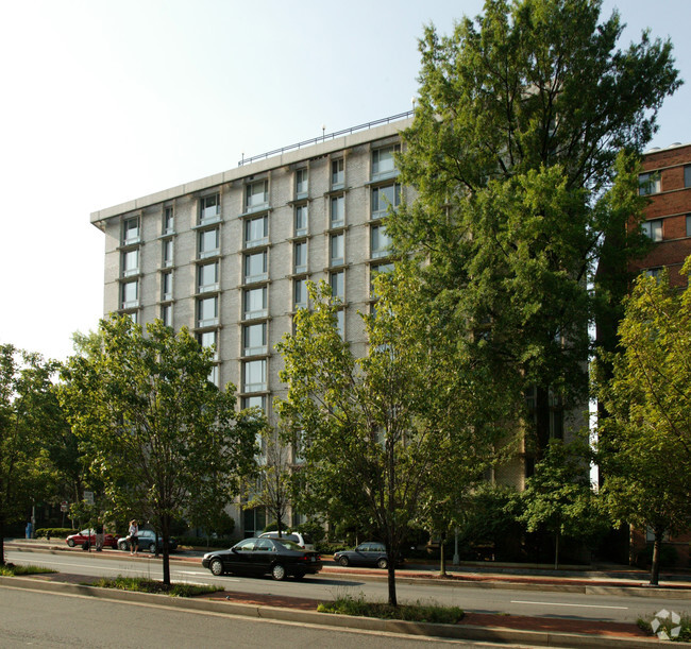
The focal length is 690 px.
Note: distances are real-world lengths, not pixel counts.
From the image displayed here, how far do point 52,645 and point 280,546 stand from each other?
497 inches

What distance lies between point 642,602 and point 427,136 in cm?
1773

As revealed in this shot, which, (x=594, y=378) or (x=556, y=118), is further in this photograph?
(x=556, y=118)

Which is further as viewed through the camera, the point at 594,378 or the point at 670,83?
the point at 670,83

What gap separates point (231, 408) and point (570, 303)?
39.7ft

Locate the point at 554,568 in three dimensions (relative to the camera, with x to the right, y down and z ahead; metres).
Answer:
(8.39, 9.82, 27.59)

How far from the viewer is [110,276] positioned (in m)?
50.9

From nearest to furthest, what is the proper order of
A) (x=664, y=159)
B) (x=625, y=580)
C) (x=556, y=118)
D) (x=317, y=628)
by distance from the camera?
(x=317, y=628)
(x=625, y=580)
(x=556, y=118)
(x=664, y=159)

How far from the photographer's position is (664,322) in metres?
14.2

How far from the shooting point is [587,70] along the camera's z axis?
85.3 feet

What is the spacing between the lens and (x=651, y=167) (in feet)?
121

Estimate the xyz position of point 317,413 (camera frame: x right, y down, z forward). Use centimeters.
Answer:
(-57, 180, 1384)

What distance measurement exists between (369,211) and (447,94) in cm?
1407

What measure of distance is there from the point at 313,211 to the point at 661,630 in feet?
115

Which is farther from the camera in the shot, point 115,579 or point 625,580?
point 625,580

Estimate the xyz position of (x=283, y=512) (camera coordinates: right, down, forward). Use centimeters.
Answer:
(-326, 987, 3603)

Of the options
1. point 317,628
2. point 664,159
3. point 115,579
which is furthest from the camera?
point 664,159

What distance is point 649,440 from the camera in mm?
14539

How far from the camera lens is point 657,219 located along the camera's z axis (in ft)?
119

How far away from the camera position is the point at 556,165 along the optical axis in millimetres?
25062

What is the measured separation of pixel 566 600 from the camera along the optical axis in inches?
721

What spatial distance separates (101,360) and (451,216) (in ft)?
55.1
